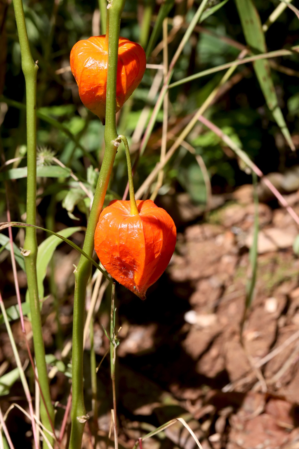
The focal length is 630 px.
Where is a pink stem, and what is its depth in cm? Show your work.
Location: (65, 417)
Endpoints: (59, 442), (71, 388)
Span in pixels = √((71 − 59)² + (442 − 388)²) = 55 px
Physical span ≈ 3.3 cm
Distance = focal length × physical span / span in pixels = 630 × 3.3 / 55 = 37.8 cm
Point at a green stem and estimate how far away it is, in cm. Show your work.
Location: (130, 177)
Endpoints: (123, 136), (135, 214)
Span in pixels = √((135 − 123)² + (214 − 136)²) = 79 px
Physical span ≈ 3.5 cm
Distance = focal length × physical span / span in pixels = 630 × 3.5 / 79 = 27.9 cm
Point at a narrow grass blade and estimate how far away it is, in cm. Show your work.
Location: (253, 251)
Endpoints: (245, 314), (256, 174)
Span in pixels = √((256 − 245)² + (314 − 174)²) = 140 px
Physical span ≈ 9.9 cm
Distance = focal length × physical span / span in pixels = 630 × 9.9 / 140 = 44.5 cm
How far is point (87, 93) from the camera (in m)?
0.283
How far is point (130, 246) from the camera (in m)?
0.277
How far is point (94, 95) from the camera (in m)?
0.284
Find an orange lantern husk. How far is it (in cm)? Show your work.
Location: (135, 243)
Endpoints: (128, 200), (142, 298)
Span in pixels = √((142 − 128)² + (298 − 200)²) = 99 px
Physical span ≈ 4.4 cm
Distance = focal length × physical span / span in pixels = 630 × 4.4 / 99 = 28.0 cm
